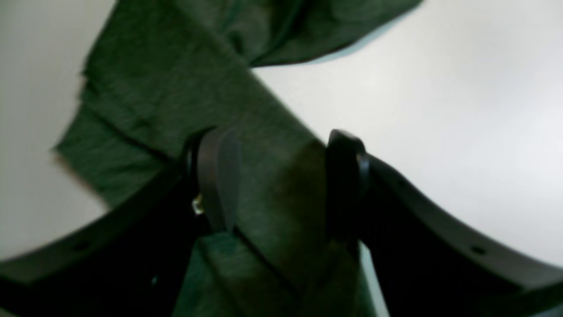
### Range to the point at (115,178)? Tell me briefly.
14 centimeters or so.

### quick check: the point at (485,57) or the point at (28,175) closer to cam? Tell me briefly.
That would be the point at (485,57).

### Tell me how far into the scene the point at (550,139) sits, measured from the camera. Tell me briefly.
Looks like 10 centimeters.

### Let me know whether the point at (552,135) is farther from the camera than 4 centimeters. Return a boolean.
True

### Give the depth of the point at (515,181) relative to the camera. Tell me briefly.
Depth: 10 centimeters.

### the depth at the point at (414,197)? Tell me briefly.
Looks like 7 centimeters.

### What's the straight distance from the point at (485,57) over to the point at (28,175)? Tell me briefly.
approx 27 centimeters

